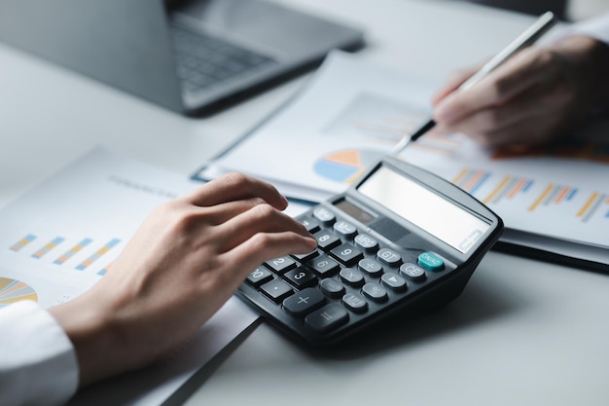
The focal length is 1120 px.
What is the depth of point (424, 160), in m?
0.683
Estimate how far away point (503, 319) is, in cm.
56.2
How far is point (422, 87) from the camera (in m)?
0.764
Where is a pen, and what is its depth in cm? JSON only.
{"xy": [488, 68], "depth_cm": 69.9}
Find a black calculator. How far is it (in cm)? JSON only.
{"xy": [376, 254], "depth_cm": 57.8}
